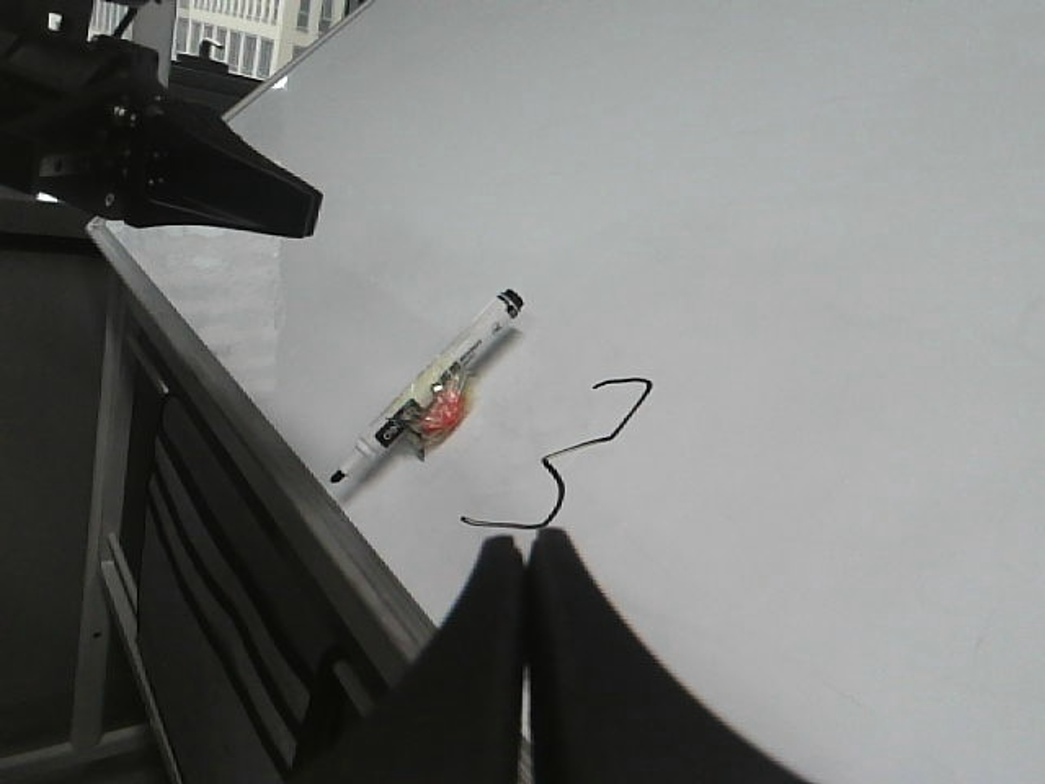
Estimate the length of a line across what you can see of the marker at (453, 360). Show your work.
Real size ≈ 13.6 cm
Endpoints: (335, 481), (518, 295)
Size in the image = √((518 - 335)² + (481 - 295)²) = 261 px
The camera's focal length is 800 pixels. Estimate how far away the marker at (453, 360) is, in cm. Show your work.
Distance from the camera = focal length × real size / size in the image = 800 × 13.6 / 261 = 41.7 cm
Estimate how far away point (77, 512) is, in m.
0.986
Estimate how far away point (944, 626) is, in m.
0.265
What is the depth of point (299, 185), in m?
0.347
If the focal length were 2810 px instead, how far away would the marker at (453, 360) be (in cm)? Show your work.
Distance from the camera = focal length × real size / size in the image = 2810 × 13.6 / 261 = 146.4 cm
